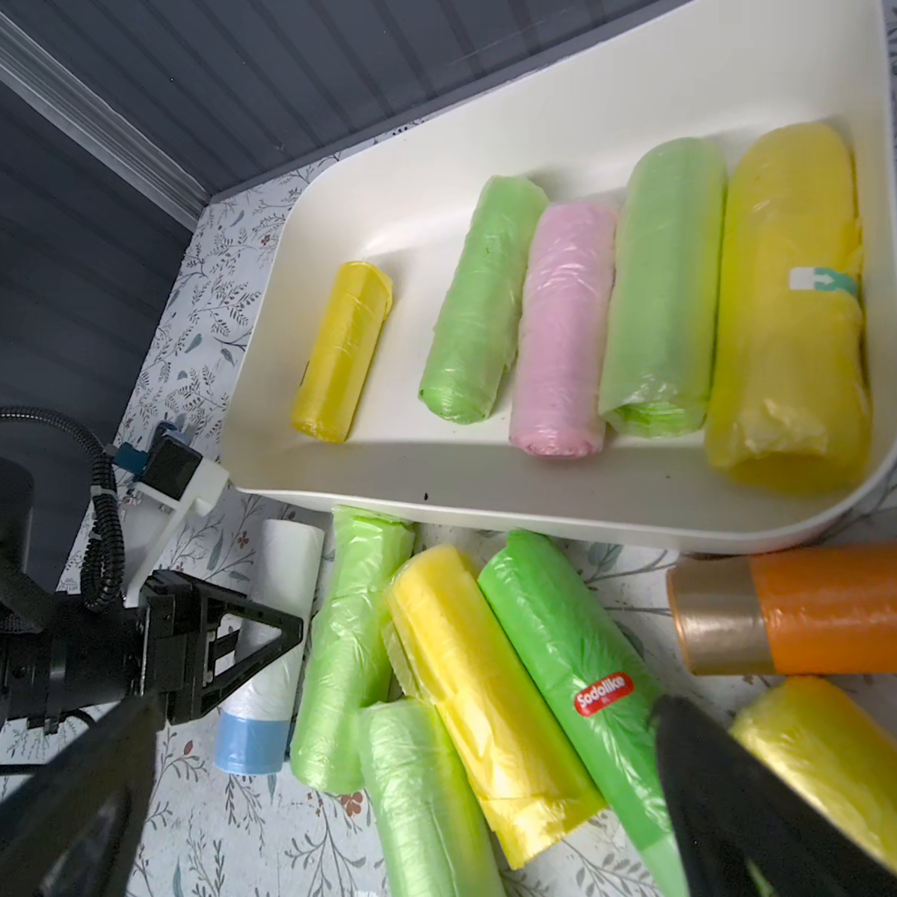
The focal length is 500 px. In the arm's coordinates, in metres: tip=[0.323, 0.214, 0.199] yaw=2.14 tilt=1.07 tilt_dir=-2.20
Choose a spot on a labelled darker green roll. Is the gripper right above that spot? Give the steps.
Labelled darker green roll: pixel (599, 686)
Going straight down, the gripper lands at: (612, 728)
Gap right in the picture ~ -0.003 m
Gap up in the picture ~ 0.015 m
Picture right, in the arm's axes = (cos(yaw), sin(yaw)) = (cos(2.14), sin(2.14)) = (-0.539, 0.842)
Picture up, in the arm's axes = (-sin(yaw), cos(yaw)) = (-0.842, -0.539)
Move = gap right * picture right + gap up * picture up = -0.003 * (-0.539, 0.842) + 0.015 * (-0.842, -0.539) = (-0.011, -0.011) m
New position = tip + move = (0.323, 0.214) + (-0.011, -0.011) = (0.312, 0.203) m
Length of the move = sqrt((-0.011)**2 + (-0.011)**2) = 0.016 m
Lined up (within 0.02 m)? 0.016 < 0.02, so yes
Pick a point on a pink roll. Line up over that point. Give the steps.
Pink roll: pixel (559, 427)
Going straight down, the gripper lands at: (612, 728)
Gap right in the picture ~ -0.002 m
Gap up in the picture ~ 0.126 m
Picture right, in the arm's axes = (cos(yaw), sin(yaw)) = (cos(2.14), sin(2.14)) = (-0.539, 0.842)
Picture up, in the arm's axes = (-sin(yaw), cos(yaw)) = (-0.842, -0.539)
Move = gap right * picture right + gap up * picture up = -0.002 * (-0.539, 0.842) + 0.126 * (-0.842, -0.539) = (-0.105, -0.070) m
New position = tip + move = (0.323, 0.214) + (-0.105, -0.070) = (0.218, 0.144) m
Length of the move = sqrt((-0.105)**2 + (-0.070)**2) = 0.126 m
Lined up already (within 0.02 m)? 0.126 >= 0.02, so no
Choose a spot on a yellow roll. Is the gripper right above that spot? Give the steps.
Yellow roll: pixel (324, 406)
Going straight down, the gripper lands at: (612, 728)
Gap right in the picture ~ -0.167 m
Gap up in the picture ~ 0.192 m
Picture right, in the arm's axes = (cos(yaw), sin(yaw)) = (cos(2.14), sin(2.14)) = (-0.539, 0.842)
Picture up, in the arm's axes = (-sin(yaw), cos(yaw)) = (-0.842, -0.539)
Move = gap right * picture right + gap up * picture up = -0.167 * (-0.539, 0.842) + 0.192 * (-0.842, -0.539) = (-0.072, -0.244) m
New position = tip + move = (0.323, 0.214) + (-0.072, -0.244) = (0.251, -0.030) m
Length of the move = sqrt((-0.072)**2 + (-0.244)**2) = 0.254 m
Lined up (within 0.02 m)? 0.254 >= 0.02, so no
